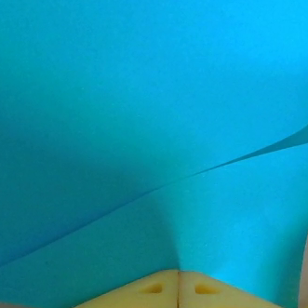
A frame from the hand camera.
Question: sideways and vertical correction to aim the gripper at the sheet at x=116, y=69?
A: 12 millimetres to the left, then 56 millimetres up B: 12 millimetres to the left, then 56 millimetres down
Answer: A: 12 millimetres to the left, then 56 millimetres up

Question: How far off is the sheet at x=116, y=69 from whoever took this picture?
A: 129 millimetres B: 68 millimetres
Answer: B: 68 millimetres

